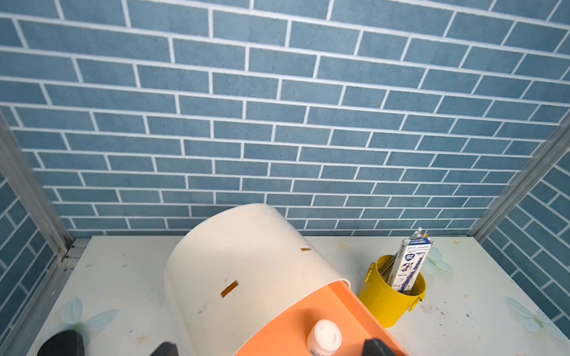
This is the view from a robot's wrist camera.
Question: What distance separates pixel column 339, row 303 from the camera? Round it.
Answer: About 34 cm from the camera.

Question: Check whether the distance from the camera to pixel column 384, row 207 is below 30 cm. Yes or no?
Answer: no

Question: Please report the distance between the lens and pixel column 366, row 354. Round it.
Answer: Roughly 8 cm.

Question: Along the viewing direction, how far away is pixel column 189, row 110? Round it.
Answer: I'd say 47 cm.

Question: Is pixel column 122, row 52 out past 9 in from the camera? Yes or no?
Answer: yes

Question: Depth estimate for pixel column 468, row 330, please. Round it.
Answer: Close to 54 cm.

